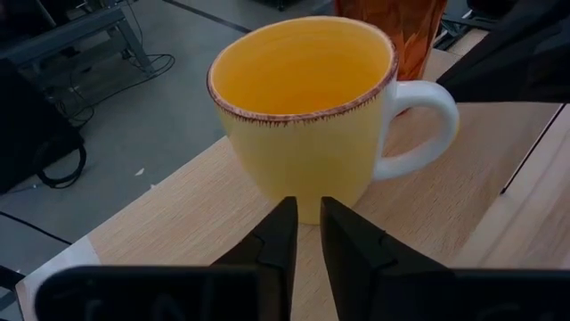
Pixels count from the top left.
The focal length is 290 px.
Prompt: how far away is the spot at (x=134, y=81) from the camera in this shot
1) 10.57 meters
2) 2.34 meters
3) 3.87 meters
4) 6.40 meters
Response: 2)

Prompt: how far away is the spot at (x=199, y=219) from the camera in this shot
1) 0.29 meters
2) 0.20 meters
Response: 2)

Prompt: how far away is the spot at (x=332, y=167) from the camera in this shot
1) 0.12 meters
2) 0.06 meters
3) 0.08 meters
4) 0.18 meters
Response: 1)

